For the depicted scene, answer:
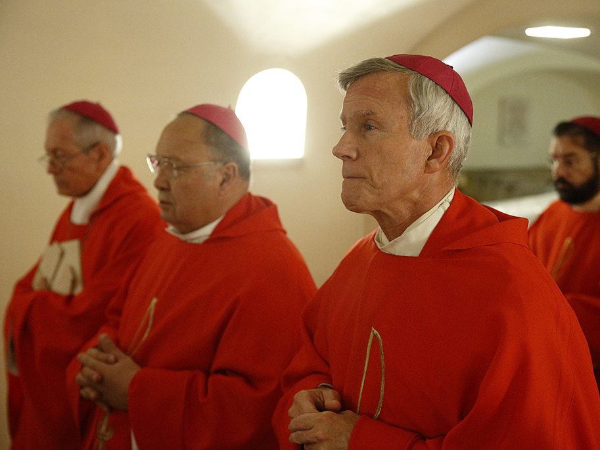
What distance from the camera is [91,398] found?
2759mm

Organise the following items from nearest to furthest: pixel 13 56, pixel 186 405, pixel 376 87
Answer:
1. pixel 376 87
2. pixel 186 405
3. pixel 13 56

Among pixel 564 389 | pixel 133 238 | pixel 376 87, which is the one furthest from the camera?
pixel 133 238

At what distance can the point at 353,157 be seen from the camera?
1950mm

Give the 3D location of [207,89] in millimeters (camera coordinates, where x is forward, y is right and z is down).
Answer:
(4863, -786, -1163)

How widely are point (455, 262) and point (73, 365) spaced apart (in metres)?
2.21

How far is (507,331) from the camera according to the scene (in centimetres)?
164

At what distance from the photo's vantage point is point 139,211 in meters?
3.75

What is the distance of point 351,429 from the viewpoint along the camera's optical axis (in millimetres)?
1833

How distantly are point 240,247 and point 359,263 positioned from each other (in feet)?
2.59

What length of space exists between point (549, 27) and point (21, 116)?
4.55 m

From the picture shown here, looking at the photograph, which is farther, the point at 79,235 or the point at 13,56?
the point at 13,56

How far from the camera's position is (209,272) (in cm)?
279

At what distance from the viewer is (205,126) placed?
292cm

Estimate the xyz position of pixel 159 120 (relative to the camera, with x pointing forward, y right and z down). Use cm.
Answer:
(488, -120, -90)

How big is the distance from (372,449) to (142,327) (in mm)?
1543

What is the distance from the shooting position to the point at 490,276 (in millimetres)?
1751

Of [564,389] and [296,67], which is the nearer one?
[564,389]

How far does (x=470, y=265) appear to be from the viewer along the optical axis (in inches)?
71.0

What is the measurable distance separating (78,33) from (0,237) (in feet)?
6.03

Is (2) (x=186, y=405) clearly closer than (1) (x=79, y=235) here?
Yes

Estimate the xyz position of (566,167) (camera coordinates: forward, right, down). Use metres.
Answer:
(4.03, 1.90, -0.41)

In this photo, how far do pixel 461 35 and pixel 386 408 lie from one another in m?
3.56
